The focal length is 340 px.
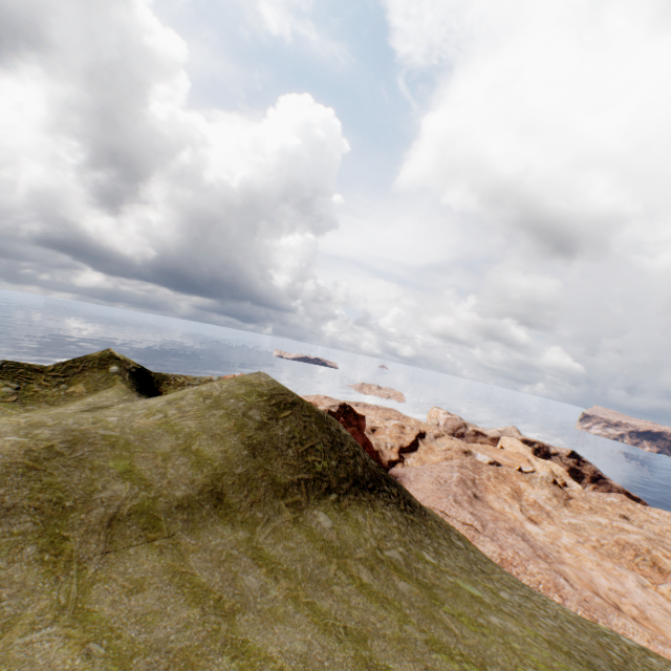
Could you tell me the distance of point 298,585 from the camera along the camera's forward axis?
41.0ft

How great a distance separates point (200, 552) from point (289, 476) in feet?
21.1

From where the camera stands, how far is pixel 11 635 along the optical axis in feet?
25.7

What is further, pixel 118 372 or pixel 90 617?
pixel 118 372

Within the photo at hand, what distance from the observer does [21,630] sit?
8.02 meters

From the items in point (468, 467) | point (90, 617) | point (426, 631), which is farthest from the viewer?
point (468, 467)

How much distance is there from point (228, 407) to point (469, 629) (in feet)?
53.5

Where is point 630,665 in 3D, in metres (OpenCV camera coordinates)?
(14.69, 16.42, 16.70)

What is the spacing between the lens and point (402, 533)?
65.1 feet

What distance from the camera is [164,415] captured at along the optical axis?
20250 mm

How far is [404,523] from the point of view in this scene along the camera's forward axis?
2114 cm

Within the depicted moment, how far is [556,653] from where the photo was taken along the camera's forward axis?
1360 cm

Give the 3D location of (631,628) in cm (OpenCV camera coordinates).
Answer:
(1883, 1863, 2133)

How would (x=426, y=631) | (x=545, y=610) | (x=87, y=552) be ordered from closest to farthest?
1. (x=87, y=552)
2. (x=426, y=631)
3. (x=545, y=610)

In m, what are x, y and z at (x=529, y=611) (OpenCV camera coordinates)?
(10.32, 14.65, 17.80)

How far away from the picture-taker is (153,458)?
16.1 metres

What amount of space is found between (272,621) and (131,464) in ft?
30.1

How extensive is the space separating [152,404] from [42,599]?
14833mm

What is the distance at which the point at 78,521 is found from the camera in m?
11.6

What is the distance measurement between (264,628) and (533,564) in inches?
981

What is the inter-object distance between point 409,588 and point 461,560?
29.2 ft

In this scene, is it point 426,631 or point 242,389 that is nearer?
point 426,631
